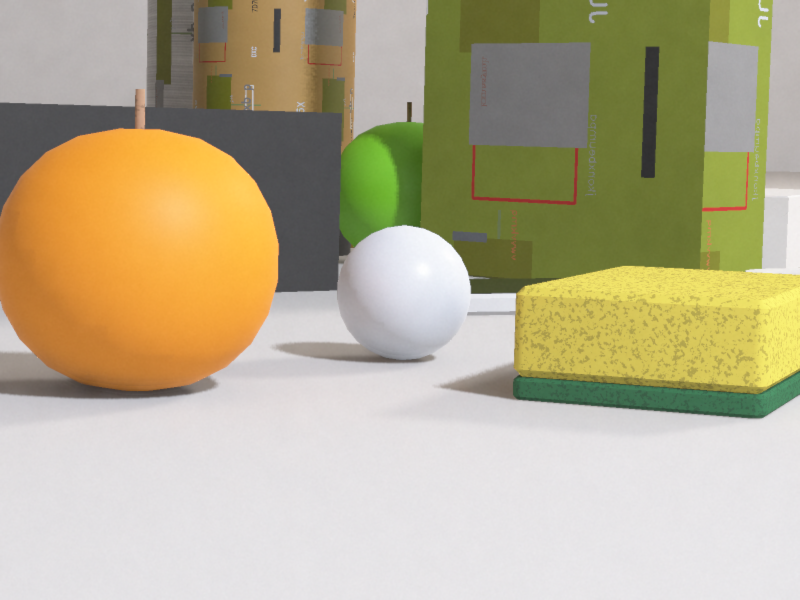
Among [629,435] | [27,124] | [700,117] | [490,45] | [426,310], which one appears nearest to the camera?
[629,435]

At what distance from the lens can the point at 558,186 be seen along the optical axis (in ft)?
2.868

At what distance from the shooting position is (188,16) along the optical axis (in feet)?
3.845

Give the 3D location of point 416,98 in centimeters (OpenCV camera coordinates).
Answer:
(3.4, -41.7, 395.9)

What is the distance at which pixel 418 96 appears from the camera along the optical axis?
396.0 cm

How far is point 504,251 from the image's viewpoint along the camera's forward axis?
0.895m

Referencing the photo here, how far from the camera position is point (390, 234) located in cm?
56.0

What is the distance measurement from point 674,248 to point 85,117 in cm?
26.6

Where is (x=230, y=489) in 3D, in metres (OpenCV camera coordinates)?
(-0.032, 0.036, 0.359)

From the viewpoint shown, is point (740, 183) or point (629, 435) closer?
point (629, 435)

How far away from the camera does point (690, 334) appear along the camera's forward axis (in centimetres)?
47.1

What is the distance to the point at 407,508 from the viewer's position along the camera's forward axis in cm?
34.6

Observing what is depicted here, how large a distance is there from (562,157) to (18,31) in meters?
2.943

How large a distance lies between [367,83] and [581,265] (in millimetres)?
3084

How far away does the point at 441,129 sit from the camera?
91.4 cm

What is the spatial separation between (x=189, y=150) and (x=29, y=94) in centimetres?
329.8

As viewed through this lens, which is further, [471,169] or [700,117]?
[471,169]
